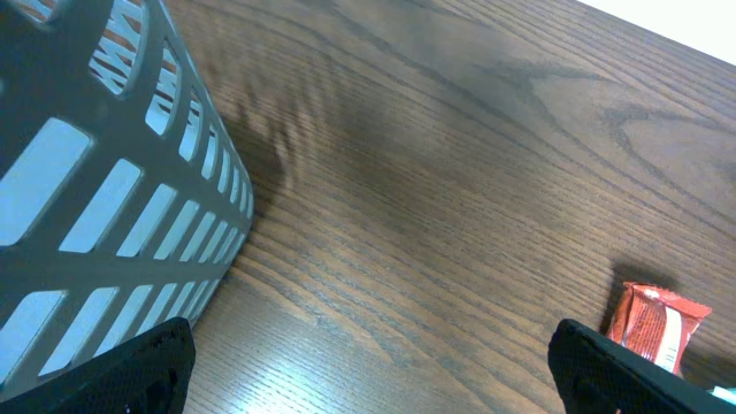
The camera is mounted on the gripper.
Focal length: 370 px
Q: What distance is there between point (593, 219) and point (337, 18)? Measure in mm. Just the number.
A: 266
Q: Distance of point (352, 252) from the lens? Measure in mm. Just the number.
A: 276
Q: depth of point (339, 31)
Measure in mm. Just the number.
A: 313
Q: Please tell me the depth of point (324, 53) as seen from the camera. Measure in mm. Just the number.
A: 308
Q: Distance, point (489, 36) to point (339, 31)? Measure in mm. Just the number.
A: 129
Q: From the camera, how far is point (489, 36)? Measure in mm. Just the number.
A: 321
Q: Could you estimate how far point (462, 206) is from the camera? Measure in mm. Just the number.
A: 288
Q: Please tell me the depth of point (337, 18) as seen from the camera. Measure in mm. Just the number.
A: 316
